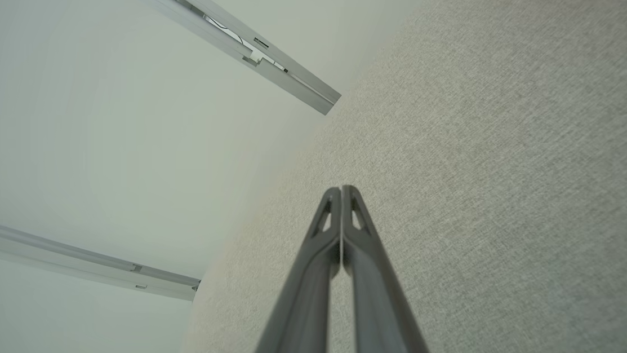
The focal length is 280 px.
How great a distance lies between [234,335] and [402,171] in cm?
30.4

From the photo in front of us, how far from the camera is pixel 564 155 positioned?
0.13m

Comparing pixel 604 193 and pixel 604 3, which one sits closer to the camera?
pixel 604 193

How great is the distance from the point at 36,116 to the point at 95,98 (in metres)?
0.19

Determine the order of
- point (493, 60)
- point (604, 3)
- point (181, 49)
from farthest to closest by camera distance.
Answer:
1. point (181, 49)
2. point (493, 60)
3. point (604, 3)

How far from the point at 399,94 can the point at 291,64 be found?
0.47 meters

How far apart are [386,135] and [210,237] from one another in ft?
3.28

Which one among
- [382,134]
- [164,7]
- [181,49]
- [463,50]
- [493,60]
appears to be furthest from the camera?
[181,49]

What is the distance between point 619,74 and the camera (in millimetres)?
125

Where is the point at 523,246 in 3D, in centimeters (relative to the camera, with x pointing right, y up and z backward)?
(10.8, -3.6, -13.6)

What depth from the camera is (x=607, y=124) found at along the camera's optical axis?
12.3 centimetres

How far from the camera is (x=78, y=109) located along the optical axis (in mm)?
745

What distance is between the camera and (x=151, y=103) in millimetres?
743

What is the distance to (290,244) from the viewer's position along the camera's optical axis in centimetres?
33.0

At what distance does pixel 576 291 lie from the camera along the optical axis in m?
0.11

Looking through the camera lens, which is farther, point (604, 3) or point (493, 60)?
point (493, 60)

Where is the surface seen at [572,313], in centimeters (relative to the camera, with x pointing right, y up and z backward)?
(11.3, -6.0, -11.2)

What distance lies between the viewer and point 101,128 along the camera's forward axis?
30.78 inches

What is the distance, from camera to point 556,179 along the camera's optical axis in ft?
0.44

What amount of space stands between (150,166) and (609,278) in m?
0.99

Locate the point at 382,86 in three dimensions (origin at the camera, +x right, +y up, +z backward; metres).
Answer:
(0.079, 0.103, -0.315)

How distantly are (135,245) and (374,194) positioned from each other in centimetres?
117.3

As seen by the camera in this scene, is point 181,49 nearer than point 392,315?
No
